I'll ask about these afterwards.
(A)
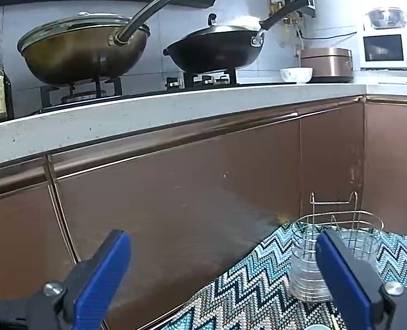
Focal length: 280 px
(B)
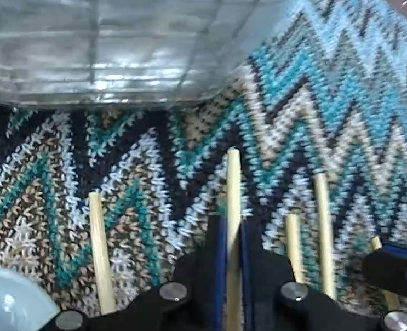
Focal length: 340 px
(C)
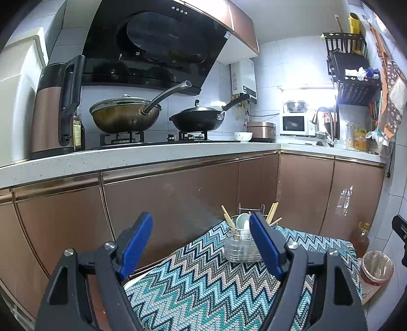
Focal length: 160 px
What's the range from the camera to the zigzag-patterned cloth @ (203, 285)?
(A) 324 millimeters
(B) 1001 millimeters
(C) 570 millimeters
A
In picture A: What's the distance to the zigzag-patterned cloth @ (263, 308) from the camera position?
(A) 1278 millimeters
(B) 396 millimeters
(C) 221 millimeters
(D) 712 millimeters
B
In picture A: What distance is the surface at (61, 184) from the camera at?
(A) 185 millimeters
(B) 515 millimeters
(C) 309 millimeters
C
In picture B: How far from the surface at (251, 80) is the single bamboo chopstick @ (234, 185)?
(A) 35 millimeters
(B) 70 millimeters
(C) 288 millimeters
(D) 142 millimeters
B
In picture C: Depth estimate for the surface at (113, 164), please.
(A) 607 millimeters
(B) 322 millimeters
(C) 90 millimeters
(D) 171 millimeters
B
